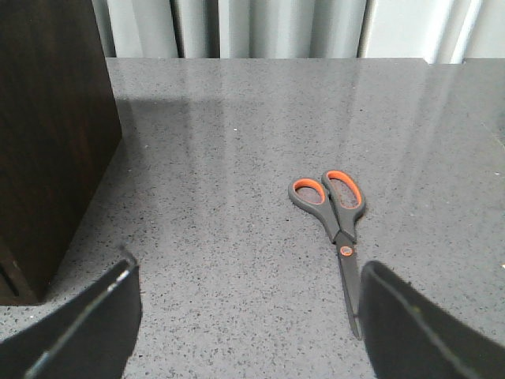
end effector tip to the scissors near (339, 216) distance (cm)	27.9
